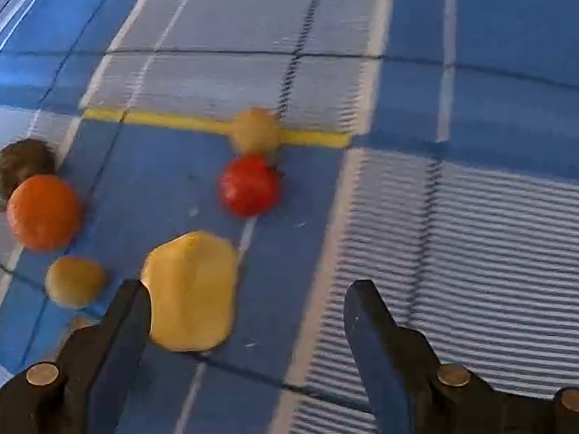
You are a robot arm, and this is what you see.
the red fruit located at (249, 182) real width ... 27 mm
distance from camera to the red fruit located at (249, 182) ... 183 mm
